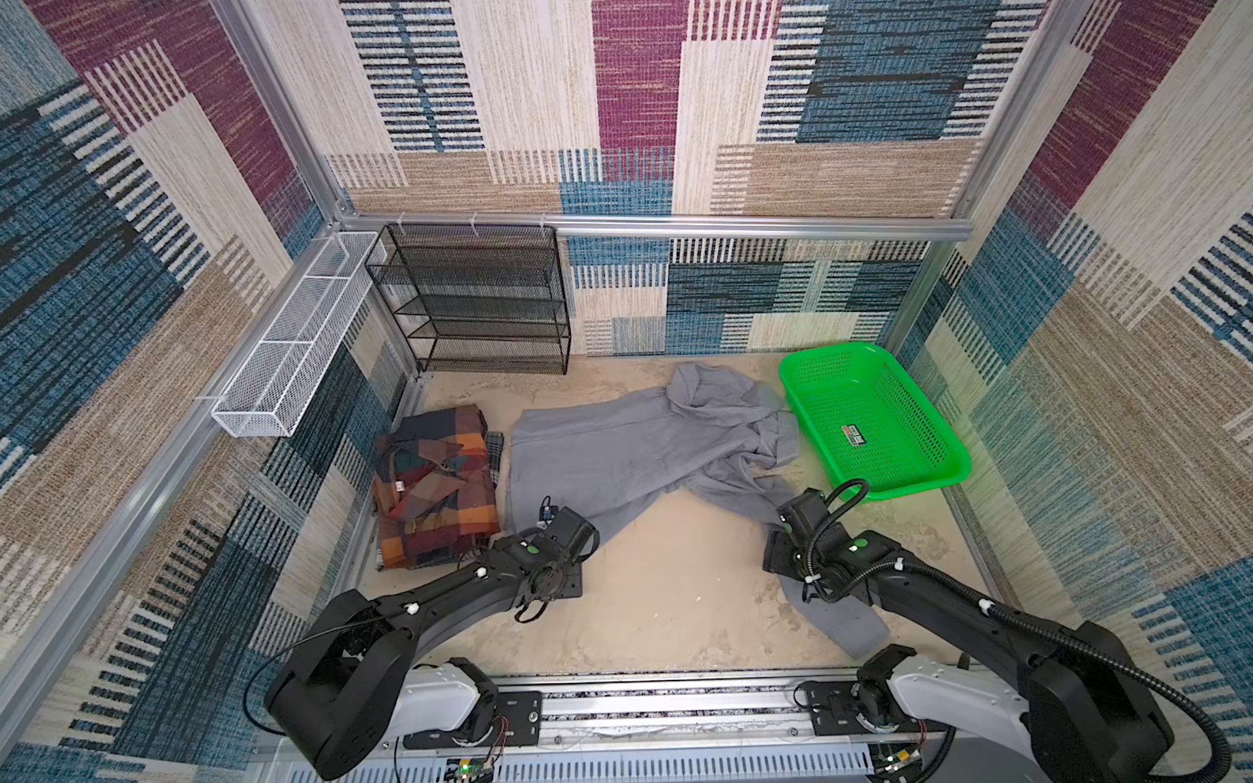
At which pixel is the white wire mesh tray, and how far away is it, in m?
(274, 389), 0.720 m
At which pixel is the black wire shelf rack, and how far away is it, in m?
(463, 299), 1.132 m
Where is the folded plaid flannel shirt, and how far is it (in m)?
(436, 472), 0.917 m
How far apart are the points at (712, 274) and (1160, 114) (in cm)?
68.4
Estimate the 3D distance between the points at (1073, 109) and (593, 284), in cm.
85.3
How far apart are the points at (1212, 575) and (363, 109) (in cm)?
133.0
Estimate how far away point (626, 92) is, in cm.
80.3
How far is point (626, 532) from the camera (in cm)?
95.2
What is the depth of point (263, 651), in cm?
75.8
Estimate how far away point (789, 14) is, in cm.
72.4
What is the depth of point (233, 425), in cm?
66.6
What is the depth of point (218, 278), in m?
0.69
